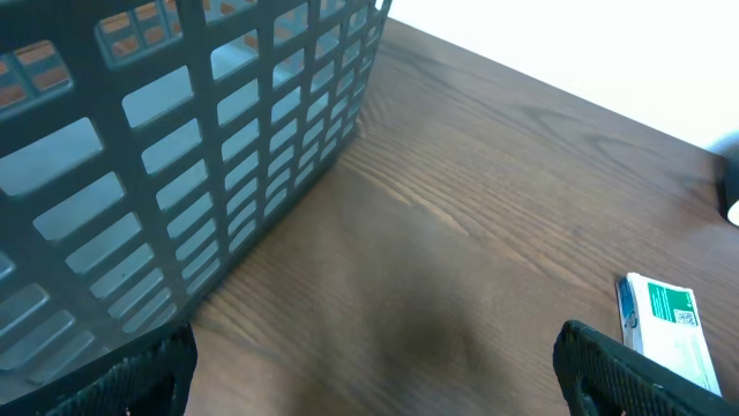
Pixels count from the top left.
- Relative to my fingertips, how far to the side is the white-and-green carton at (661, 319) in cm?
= 23.1 right
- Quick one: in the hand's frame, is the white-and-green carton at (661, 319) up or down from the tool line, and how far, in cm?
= 13.8 down
